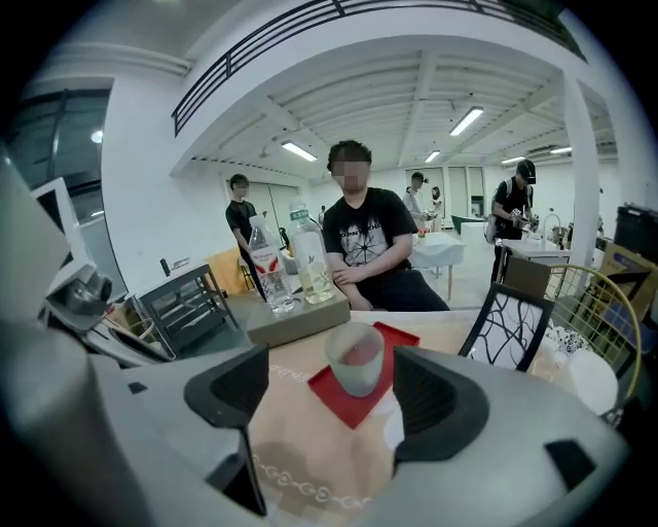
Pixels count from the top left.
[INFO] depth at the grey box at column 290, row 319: 0.32 m
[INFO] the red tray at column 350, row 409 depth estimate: 0.17 m
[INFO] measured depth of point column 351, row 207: 0.75 m
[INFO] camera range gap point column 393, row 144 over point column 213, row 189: 0.73 m
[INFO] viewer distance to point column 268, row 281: 0.32 m
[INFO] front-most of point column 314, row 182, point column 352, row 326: point column 352, row 326
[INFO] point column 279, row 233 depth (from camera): 4.18 m
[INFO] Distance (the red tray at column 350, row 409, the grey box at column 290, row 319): 0.20 m
